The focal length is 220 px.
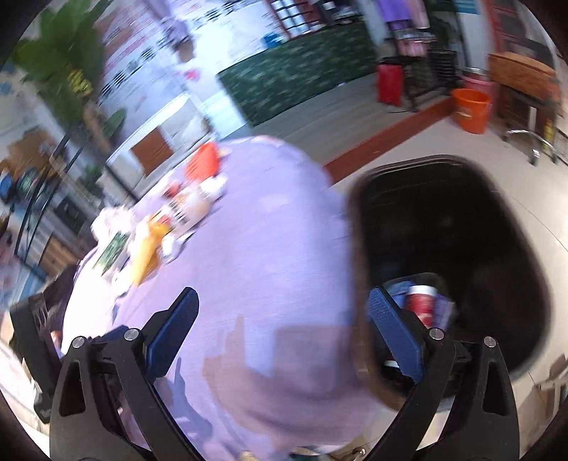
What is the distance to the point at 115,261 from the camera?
1.176 feet

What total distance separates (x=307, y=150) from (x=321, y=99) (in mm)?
1021

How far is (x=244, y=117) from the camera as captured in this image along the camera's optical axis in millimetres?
2107

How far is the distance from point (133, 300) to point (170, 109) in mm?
1897

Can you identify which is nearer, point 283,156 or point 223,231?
point 223,231

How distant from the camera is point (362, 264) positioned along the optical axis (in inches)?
7.80

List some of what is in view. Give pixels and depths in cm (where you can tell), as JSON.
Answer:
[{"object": "table", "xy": [266, 248], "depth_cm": 21.6}, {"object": "red can", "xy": [421, 305]}, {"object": "trash", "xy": [160, 227], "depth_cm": 31.5}, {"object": "blue wrapper", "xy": [399, 289]}, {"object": "bin", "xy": [462, 231], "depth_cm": 26.2}]

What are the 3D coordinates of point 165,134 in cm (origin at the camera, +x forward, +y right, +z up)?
(162.4, -109.5, 85.7)

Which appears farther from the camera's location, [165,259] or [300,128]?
[300,128]

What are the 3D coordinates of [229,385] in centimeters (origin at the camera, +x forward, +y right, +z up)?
(14.0, -4.6, -12.6)

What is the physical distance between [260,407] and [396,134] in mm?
1474

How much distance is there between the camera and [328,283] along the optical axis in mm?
177

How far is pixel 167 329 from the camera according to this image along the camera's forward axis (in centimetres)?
7.2

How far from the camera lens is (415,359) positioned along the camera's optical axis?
2.24 inches

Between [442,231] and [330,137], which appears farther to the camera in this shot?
[330,137]

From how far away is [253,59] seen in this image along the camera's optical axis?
1.707 m

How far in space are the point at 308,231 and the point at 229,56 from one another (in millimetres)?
2745

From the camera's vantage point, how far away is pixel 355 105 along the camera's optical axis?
152.6 centimetres
